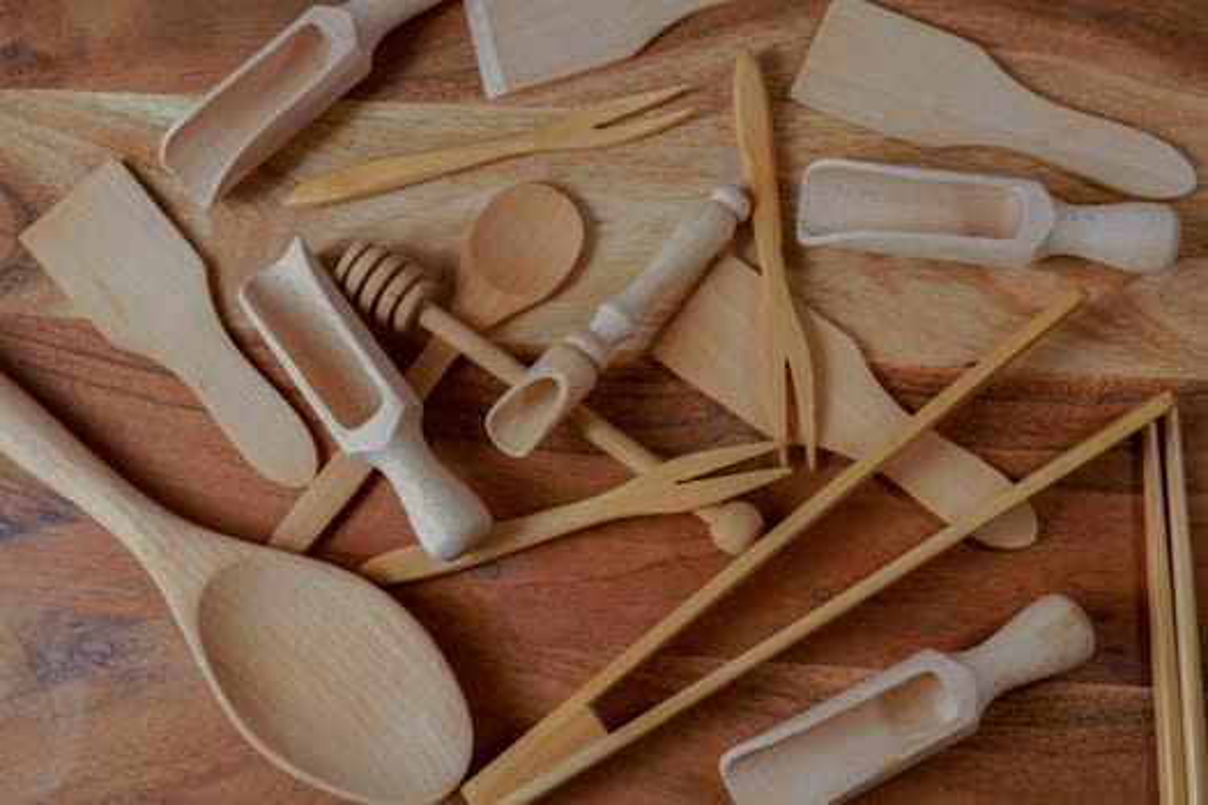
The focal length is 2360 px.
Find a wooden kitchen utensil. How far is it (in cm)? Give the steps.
Position in the image: (507, 369)
Edges: (346, 258), (755, 534)
Span in the image = √((755 - 346)² + (534 - 258)²) = 493 px
True span ≈ 14.9 cm
Distance = focal length × true span / span in the image = 2360 × 14.9 / 493 = 71.3 cm
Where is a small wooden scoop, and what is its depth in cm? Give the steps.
Position in the image: (972, 219)
Edges: (801, 201), (1174, 242)
Span in the image = √((1174 - 801)² + (242 - 201)²) = 375 px
True span ≈ 11.3 cm
Distance = focal length × true span / span in the image = 2360 × 11.3 / 375 = 71.1 cm
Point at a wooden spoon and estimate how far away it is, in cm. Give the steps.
Position in the image: (482, 300)
Edges: (279, 543), (560, 194)
Span in the image = √((560 - 279)² + (543 - 194)²) = 448 px
True span ≈ 13.9 cm
Distance = focal length × true span / span in the image = 2360 × 13.9 / 448 = 73.2 cm
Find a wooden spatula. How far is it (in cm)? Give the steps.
Position in the image: (164, 311)
Edges: (67, 196), (309, 479)
Span in the image = √((309 - 67)² + (479 - 196)²) = 372 px
True span ≈ 11.7 cm
Distance = focal length × true span / span in the image = 2360 × 11.7 / 372 = 74.2 cm
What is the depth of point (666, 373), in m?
0.728
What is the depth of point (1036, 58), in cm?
73.3
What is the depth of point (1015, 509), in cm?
70.2
